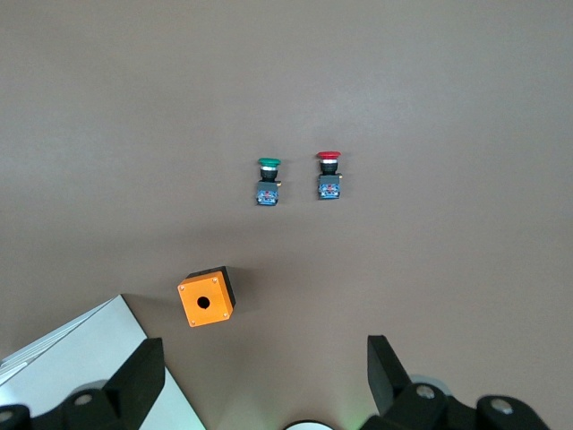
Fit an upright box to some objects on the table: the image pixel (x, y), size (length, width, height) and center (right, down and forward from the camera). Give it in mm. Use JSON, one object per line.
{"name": "orange box with hole", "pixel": [207, 296], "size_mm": [86, 81, 62], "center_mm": [-136, 138, 618]}

